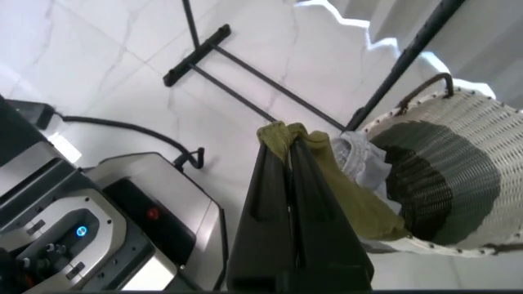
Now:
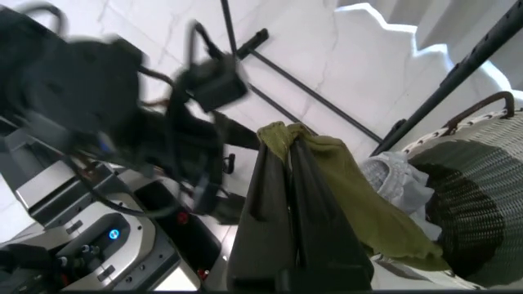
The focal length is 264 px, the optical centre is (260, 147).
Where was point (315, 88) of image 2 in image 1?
[279, 81]
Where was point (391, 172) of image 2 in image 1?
[353, 149]
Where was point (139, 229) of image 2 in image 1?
[109, 223]
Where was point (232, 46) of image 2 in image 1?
[195, 41]
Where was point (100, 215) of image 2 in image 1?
[65, 212]
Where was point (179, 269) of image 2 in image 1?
[153, 258]
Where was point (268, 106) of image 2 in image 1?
[234, 100]
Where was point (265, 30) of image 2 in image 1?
[227, 26]
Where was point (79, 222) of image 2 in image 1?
[41, 222]
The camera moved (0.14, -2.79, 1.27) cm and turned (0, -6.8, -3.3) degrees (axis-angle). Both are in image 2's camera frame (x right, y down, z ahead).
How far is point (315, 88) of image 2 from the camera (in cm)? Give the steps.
Same point in image 1: (279, 81)
Lens distortion: small
Corrected for the turn = (279, 81) rotated by (0, 6.8, 3.3) degrees = (315, 82)
Disparity in y = 82 - 88 = -6 px, too small to triangulate
Depth ~ 110.3 cm
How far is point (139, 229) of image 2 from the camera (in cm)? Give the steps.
Same point in image 1: (109, 223)
Lens distortion: small
Corrected for the turn = (109, 223) rotated by (0, 6.8, 3.3) degrees = (144, 211)
Disparity in y = 211 - 229 = -18 px
Pixels from centre = 211 - 147 = 64 px
Depth = (focal length * move down - pixels from centre * move ahead) / disparity = (264 * (-2.79) - 64 * 1.27) / (-18) = (-736.56 - 81.28) / (-18) = -817.84 / (-18) = 45.4 cm
